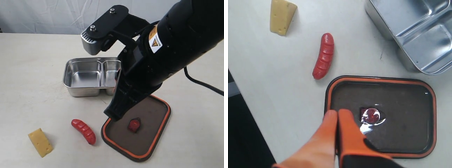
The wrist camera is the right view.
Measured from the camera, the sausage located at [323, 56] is 33.1 centimetres away.
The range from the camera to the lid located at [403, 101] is 35.6 centimetres.
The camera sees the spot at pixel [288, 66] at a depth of 35.1 centimetres.
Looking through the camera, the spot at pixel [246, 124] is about 49.6 centimetres away.
